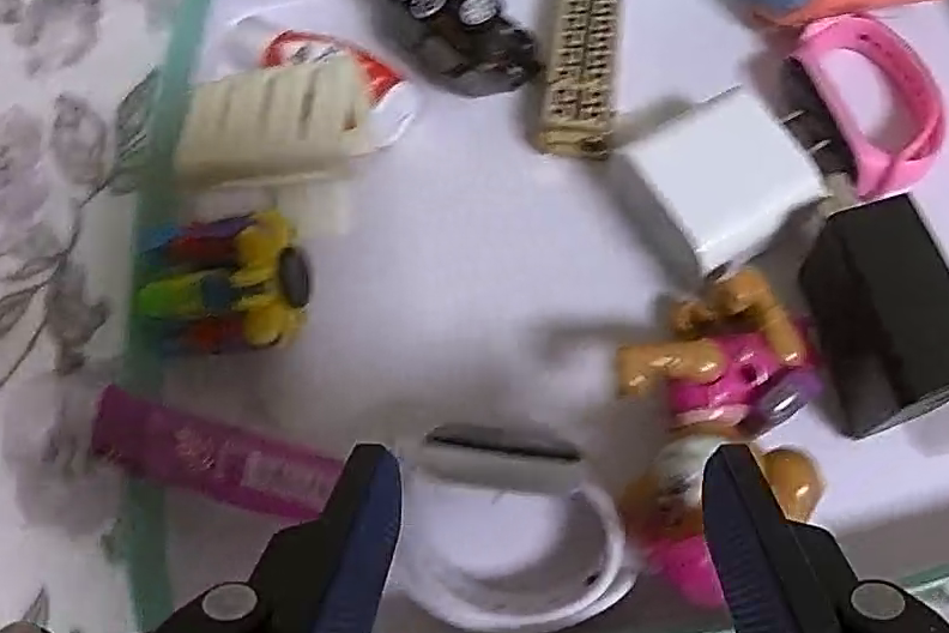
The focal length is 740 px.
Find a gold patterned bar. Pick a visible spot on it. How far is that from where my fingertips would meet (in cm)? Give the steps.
Where the fingertips would meet: pixel (551, 476), depth ≈ 12.9 cm
Gold patterned bar: pixel (584, 48), depth ≈ 21.6 cm
Ahead = object depth - fingertip depth = 21.6 - 12.9 = 8.7 cm
Right of the fingertips ≈ 1.1 cm
Down from the fingertips ≈ -10.5 cm
Straight-line distance = √(ahead² + right² + down²) = √(8.7² + 1.1² + (-10.5)²) = 13.7 cm
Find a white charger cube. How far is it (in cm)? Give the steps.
Pixel: (724, 181)
Edge pixels: (675, 116), (772, 236)
Apparent size = √((772 - 675)² + (236 - 116)²) = 154 px
Real size ≈ 4.0 cm
Distance = focal length · real size / apparent size = 740 · 4.0 / 154 = 19.2 cm
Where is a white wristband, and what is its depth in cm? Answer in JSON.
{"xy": [513, 565], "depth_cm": 17.7}
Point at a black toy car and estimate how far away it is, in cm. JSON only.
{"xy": [448, 19], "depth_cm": 20.6}
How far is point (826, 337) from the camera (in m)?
0.183
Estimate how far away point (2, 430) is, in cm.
19.9
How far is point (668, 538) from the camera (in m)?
0.147
